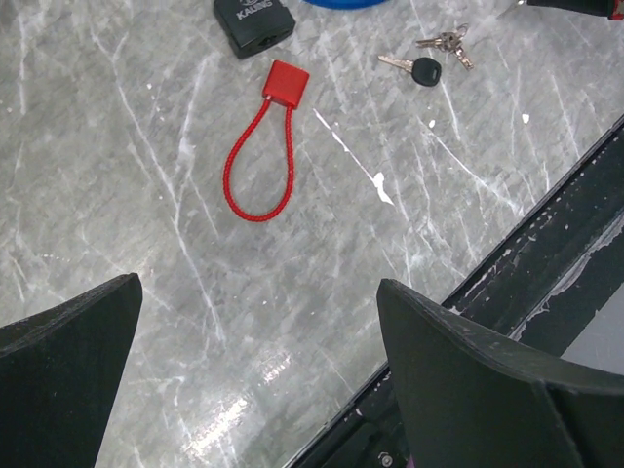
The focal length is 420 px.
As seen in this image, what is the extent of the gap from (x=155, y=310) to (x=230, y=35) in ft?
0.782

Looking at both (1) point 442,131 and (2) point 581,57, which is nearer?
(1) point 442,131

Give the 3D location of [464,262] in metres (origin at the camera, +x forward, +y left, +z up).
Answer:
(0.421, -0.147, -0.028)

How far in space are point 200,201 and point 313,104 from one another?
136 millimetres

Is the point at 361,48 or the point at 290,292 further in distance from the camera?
the point at 361,48

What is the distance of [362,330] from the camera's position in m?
0.389

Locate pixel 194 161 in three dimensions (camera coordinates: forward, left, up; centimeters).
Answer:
(35.4, 10.1, 6.2)

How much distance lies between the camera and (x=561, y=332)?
1.448ft

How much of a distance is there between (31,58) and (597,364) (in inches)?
23.72

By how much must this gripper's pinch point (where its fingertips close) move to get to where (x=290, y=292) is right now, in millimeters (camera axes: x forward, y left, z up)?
(224, 1, -33)

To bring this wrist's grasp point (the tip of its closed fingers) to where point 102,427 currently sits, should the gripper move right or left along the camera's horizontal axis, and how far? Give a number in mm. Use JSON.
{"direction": "left", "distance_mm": 41}

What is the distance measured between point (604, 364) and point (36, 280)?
545mm

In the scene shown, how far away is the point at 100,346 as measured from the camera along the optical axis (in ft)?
0.369

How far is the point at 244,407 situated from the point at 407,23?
15.27 inches

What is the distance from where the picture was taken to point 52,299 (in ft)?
1.043

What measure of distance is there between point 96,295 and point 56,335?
2.5cm

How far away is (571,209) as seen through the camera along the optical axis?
0.457m

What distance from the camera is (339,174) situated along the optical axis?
39.0cm

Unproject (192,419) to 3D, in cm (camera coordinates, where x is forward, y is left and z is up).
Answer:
(34.4, 10.0, -15.6)

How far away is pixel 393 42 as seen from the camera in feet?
1.350

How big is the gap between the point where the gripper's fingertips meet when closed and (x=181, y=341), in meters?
0.227

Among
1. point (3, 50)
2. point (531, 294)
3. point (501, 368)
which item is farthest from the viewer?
point (531, 294)

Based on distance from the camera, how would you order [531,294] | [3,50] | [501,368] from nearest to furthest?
[501,368] → [3,50] → [531,294]

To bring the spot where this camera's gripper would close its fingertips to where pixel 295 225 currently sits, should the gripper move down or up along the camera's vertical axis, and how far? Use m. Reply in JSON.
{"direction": "up", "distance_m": 0.026}

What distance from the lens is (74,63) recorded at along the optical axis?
0.331 m

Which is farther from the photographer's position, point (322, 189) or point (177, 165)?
point (322, 189)

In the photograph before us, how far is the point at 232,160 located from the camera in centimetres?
35.6
